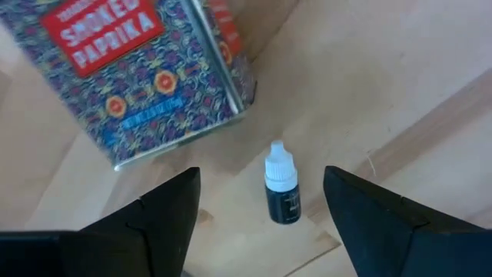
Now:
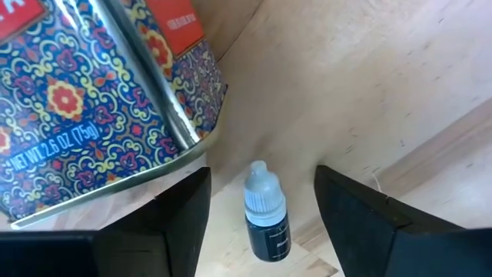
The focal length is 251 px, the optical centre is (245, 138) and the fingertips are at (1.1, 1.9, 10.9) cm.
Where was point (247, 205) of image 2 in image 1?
[267, 175]
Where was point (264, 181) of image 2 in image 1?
[281, 154]
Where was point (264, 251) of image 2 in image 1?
[278, 214]
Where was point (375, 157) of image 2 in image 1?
[368, 141]
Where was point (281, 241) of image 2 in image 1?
[293, 205]
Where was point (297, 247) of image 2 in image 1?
[305, 218]
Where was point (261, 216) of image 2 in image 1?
[278, 183]
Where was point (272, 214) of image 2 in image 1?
[286, 182]
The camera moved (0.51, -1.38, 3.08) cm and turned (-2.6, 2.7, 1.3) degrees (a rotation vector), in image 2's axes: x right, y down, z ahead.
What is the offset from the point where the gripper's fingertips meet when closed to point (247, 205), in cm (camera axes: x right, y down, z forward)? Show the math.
In image 1: (267, 175)
Lens distortion: small
Corrected for the turn = (267, 175) rotated by (2.6, -2.7, -1.3) degrees = (256, 163)
Disparity in y = 163 − 205 = -42 px
Pixels from centre = 163 − 138 = 25 px
Depth = (focal length × move down − pixels from centre × move ahead) ÷ disparity = (251 × (-1.38) − 25 × 3.08) ÷ (-42) = (-346.38 − 77) ÷ (-42) = -423.38 ÷ (-42) = 10.1 cm
Right of the camera = (x − centre x) × depth ÷ focal length = (247 − 245) × 10.1 ÷ 251 = 0.1 cm
Down from the camera = (y − centre y) × depth ÷ focal length = (205 − 138) × 10.1 ÷ 251 = 2.7 cm
From the fingertips = (right, down, depth) − fingertips = (0.1, 2.7, 10.1) − (1.1, 1.9, 10.9) = (-1.0, 0.8, -0.8) cm
Would closing now pinch that exact spot? yes
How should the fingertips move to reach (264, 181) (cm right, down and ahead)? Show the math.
In image 1: (281, 154)
Lens distortion: small
Corrected for the turn = (281, 154) rotated by (2.6, -2.7, -1.3) degrees = (269, 142)
Disparity in y = 142 − 181 = -39 px
Pixels from centre = 142 − 138 = 4 px
Depth = (focal length × move down − pixels from centre × move ahead) ÷ disparity = (251 × (-1.38) − 4 × 3.08) ÷ (-39) = (-346.38 − 12.32) ÷ (-39) = -358.7 ÷ (-39) = 9.2 cm
Right of the camera = (x − centre x) × depth ÷ focal length = (264 − 245) × 9.2 ÷ 251 = 0.7 cm
Down from the camera = (y − centre y) × depth ÷ focal length = (181 − 138) × 9.2 ÷ 251 = 1.6 cm
From the fingertips = (right, down, depth) − fingertips = (0.7, 1.6, 9.2) − (1.1, 1.9, 10.9) = (-0.4, -0.3, -1.7) cm
Would closing now pinch that exact spot? yes
